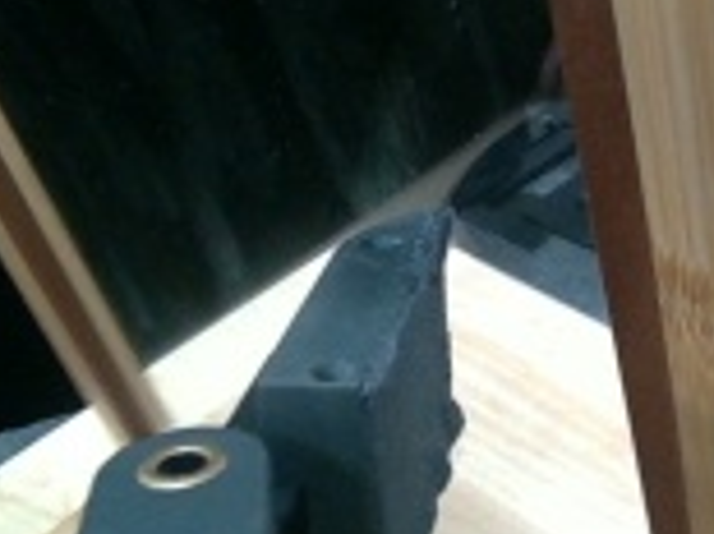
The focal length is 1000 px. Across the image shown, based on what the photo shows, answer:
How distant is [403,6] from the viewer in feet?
4.286

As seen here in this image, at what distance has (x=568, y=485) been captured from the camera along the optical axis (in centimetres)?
34.5

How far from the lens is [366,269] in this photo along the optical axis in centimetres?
9.5

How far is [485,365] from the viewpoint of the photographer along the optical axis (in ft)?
1.339

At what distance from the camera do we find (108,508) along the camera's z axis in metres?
0.070

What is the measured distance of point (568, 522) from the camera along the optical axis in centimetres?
33.4
